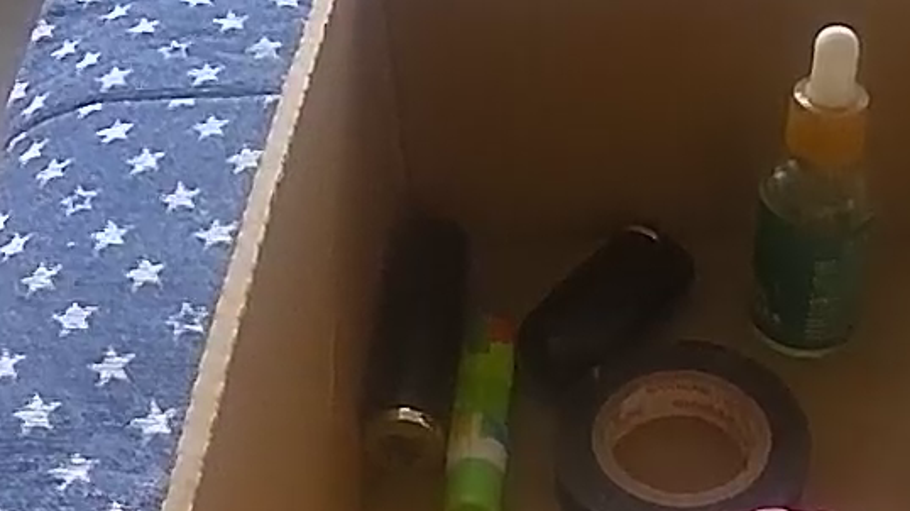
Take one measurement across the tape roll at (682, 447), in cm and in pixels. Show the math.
Physical span: about 6.9 cm
Edge pixels: (556, 491), (794, 398)
Span in the image = sqrt((794 - 556)^2 + (491 - 398)^2) = 256 px
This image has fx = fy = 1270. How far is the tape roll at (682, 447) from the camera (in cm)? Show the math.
Distance = focal length * physical span / span in the image = 1270 * 6.9 / 256 = 34.2 cm
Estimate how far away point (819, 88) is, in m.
0.314
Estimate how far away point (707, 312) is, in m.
0.378
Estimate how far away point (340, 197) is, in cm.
30.4
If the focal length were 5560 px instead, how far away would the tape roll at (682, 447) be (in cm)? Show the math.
Distance = focal length * physical span / span in the image = 5560 * 6.9 / 256 = 149.9 cm
